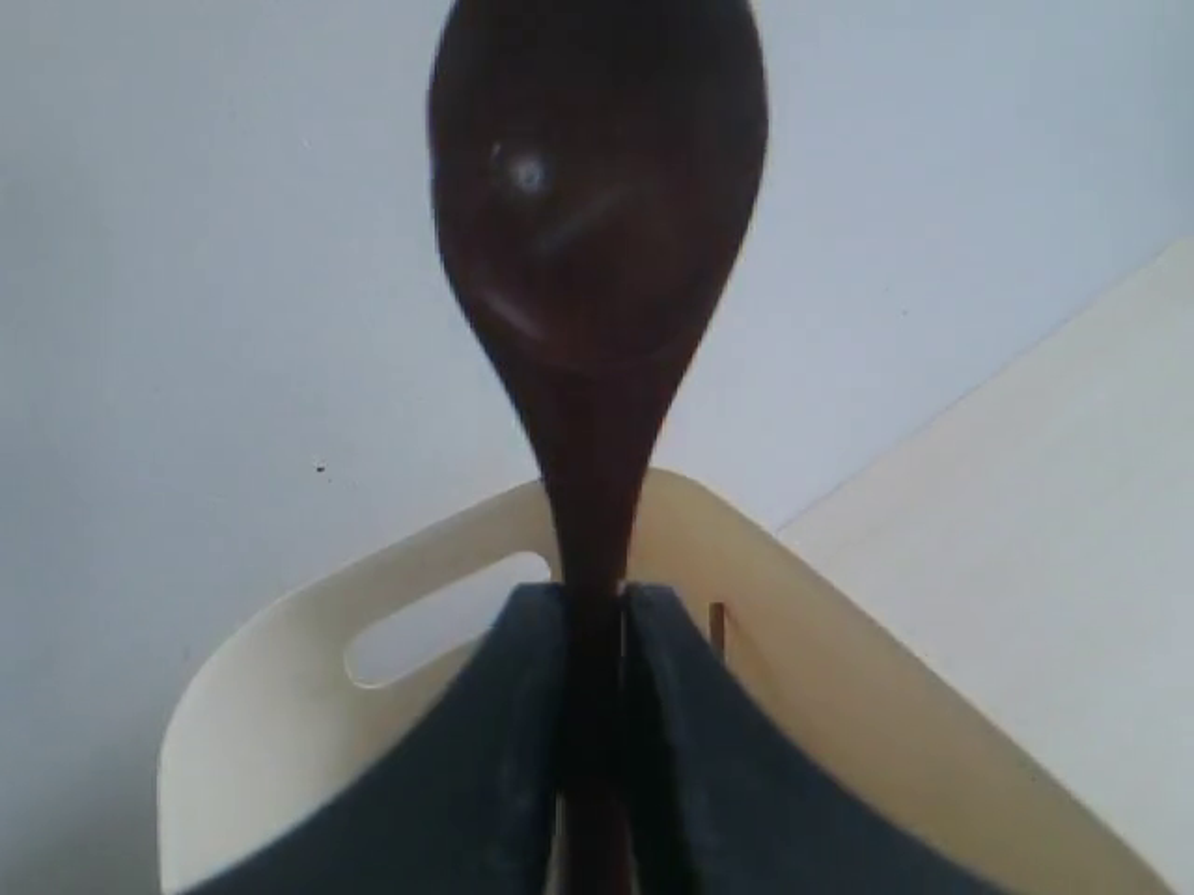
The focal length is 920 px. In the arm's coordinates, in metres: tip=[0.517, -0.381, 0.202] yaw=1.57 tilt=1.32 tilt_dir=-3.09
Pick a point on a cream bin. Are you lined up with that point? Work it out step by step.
Cream bin: pixel (877, 709)
Where the gripper would land, going straight down: (606, 650)
Offset right in the picture ≈ 0.051 m
Offset up in the picture ≈ 0.075 m, ignoring height (the point only appears below the landing spot because of the viewpoint)
Picture right, in the arm's axes = (cos(yaw), sin(yaw)) = (cos(1.57), sin(1.57)) = (0.001, 1.000)
Picture up, in the arm's axes = (-sin(yaw), cos(yaw)) = (-1.000, 0.001)
Move = offset right · picture right + offset up · picture up = 0.051 · (0.001, 1.000) + 0.075 · (-1.000, 0.001) = (-0.075, 0.051) m
Goal = tip + move = (0.517, -0.381) + (-0.075, 0.051) = (0.442, -0.330) m
Length of the move = √((-0.075)² + 0.051²) = 0.091 m
Lined up (within 0.02 m)? 0.091 ≥ 0.02, so no
